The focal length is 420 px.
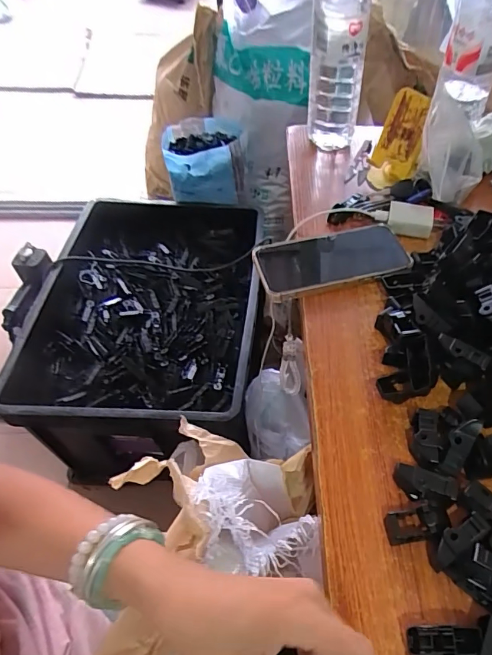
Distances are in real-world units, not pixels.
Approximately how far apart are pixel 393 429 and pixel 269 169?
0.976m

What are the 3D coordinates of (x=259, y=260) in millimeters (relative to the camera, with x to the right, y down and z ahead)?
(21, -63, 477)

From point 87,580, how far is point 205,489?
0.091 m

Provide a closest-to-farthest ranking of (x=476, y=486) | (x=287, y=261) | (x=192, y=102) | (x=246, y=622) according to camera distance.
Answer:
(x=246, y=622) → (x=476, y=486) → (x=287, y=261) → (x=192, y=102)

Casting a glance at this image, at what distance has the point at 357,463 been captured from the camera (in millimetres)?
317

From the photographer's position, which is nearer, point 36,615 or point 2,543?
point 2,543

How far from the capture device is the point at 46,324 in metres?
0.918

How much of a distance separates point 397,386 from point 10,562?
32.6 centimetres

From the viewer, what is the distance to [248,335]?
794 mm

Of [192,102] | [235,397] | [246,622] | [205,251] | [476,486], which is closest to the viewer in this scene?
[246,622]

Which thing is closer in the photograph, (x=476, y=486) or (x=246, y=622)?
(x=246, y=622)

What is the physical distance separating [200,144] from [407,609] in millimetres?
1023

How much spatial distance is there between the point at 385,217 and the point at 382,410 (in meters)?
0.263

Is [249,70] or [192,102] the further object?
[192,102]

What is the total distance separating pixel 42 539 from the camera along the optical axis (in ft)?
0.890

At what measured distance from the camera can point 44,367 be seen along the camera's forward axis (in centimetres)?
85.8

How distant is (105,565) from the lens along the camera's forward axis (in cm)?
24.6

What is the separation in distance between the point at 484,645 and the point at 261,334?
888mm

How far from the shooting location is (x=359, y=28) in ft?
1.742

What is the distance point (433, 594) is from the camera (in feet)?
0.809

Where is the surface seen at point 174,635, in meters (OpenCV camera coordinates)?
(-0.035, 0.155, 0.192)

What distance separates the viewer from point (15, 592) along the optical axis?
0.335m

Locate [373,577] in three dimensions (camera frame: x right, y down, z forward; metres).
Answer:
(0.090, 0.179, 0.259)
